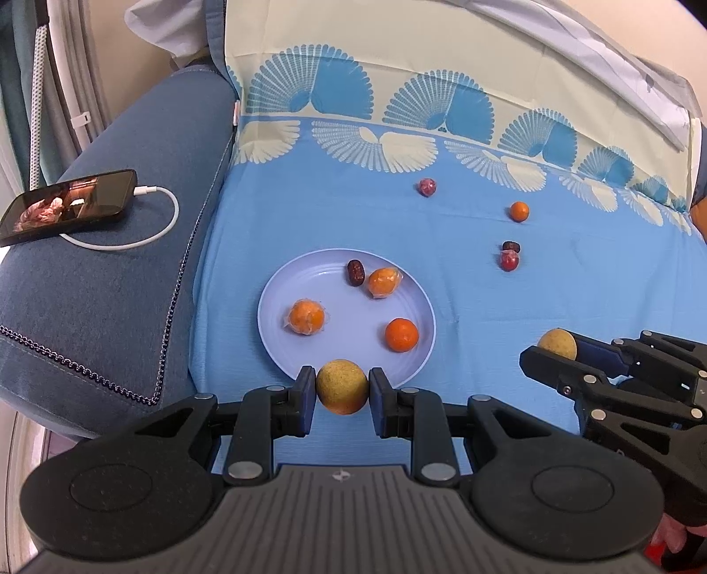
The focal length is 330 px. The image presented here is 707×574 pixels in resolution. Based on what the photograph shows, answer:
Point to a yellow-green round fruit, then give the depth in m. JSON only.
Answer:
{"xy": [343, 387], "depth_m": 0.133}

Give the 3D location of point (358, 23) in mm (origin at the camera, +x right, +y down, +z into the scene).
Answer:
(28, -534, 481)

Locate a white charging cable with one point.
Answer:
(176,209)

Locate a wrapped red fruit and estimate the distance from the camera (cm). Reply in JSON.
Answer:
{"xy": [427, 186], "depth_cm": 53.1}

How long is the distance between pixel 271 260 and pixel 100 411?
0.286 m

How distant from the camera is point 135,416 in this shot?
0.207 meters

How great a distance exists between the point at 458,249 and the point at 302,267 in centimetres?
24.1

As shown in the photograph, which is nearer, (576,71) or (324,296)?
(324,296)

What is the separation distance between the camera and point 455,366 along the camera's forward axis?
0.353 meters

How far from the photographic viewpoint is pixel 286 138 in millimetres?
608

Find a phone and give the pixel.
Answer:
(66, 208)

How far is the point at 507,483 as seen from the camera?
52 millimetres

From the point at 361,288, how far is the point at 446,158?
412mm

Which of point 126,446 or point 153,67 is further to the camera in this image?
point 153,67

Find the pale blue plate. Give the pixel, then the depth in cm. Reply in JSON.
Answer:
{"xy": [283, 353], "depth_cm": 33.3}

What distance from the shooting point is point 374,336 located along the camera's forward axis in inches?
14.32

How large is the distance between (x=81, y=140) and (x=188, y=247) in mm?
539

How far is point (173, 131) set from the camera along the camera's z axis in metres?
0.361

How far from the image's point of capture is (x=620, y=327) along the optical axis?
0.412 m

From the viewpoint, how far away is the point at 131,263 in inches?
9.58

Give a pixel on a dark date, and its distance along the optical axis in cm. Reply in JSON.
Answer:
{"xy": [355, 273], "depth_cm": 39.9}

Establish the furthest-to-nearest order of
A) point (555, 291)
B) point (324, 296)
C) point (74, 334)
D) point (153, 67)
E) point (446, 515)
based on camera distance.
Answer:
point (153, 67)
point (555, 291)
point (324, 296)
point (74, 334)
point (446, 515)

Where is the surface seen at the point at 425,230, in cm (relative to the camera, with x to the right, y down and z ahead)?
(12.7, -10.1, 49.3)
